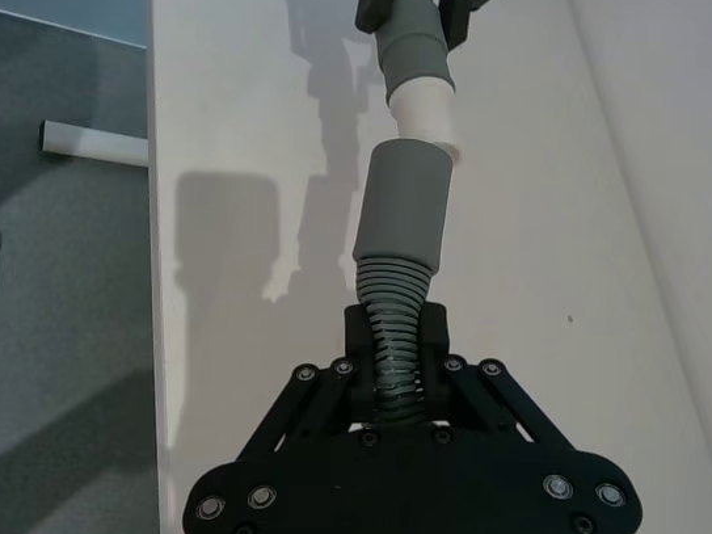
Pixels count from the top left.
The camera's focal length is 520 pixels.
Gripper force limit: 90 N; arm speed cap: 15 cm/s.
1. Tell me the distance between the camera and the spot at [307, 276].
0.314 m
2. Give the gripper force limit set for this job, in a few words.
90 N
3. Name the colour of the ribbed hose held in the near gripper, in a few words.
Grey.
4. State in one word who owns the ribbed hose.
Unknown
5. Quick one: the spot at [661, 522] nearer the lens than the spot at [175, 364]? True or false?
false
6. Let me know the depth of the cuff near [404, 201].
0.174 m
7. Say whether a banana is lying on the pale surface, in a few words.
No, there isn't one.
